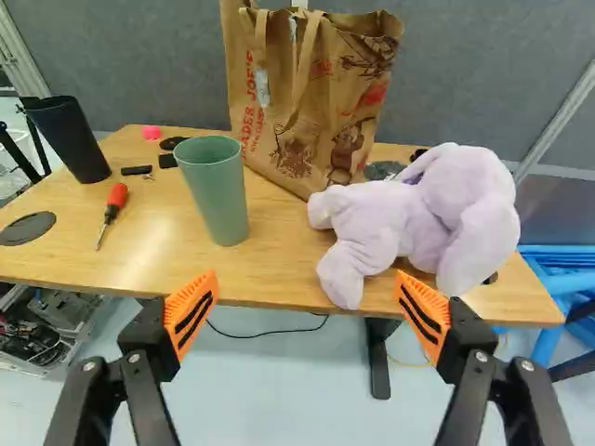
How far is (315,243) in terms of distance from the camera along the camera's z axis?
1.370 feet

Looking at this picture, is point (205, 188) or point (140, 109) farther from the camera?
point (140, 109)

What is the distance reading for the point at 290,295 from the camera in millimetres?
342

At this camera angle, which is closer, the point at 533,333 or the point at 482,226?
the point at 482,226

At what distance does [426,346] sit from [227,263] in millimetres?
321

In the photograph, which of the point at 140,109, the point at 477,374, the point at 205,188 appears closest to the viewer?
the point at 477,374

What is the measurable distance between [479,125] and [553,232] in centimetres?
79.9

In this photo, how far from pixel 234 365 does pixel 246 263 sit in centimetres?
72.8

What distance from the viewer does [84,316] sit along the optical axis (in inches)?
34.95

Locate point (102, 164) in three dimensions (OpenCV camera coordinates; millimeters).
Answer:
(-478, -156, 516)

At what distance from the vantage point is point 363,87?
363 millimetres

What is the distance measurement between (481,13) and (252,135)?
67.2cm

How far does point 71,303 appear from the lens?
2.728 ft

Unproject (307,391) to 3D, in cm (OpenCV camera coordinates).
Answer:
(0.5, 60.7, 83.8)

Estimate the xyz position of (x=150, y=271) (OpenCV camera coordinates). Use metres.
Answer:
(-0.252, 0.065, 0.359)

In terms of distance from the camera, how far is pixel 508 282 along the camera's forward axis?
0.38 meters

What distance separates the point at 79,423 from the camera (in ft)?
0.26

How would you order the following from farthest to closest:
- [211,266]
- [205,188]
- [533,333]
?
1. [533,333]
2. [211,266]
3. [205,188]

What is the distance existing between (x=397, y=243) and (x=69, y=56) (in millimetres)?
1232

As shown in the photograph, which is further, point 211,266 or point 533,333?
point 533,333

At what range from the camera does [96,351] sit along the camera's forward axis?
0.90 metres

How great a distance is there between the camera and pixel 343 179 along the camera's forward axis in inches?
18.50

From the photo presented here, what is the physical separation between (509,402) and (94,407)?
7.28 inches
